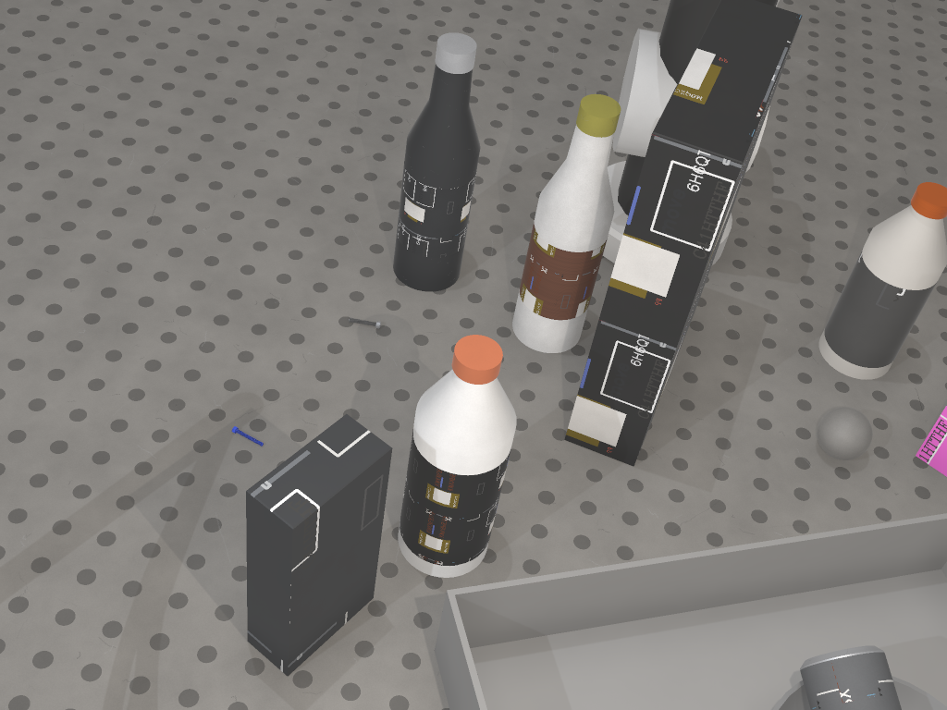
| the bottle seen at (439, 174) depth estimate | 97.2 centimetres. |
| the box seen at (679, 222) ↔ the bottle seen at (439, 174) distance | 25.1 centimetres. |
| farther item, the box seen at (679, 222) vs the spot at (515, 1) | The spot at (515, 1). |
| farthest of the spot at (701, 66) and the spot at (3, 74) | The spot at (3, 74). |
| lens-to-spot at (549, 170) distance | 120.8 centimetres. |
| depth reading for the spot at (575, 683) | 81.7 centimetres. |
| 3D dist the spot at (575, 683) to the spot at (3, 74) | 82.4 centimetres. |
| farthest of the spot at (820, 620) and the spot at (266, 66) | The spot at (266, 66). |
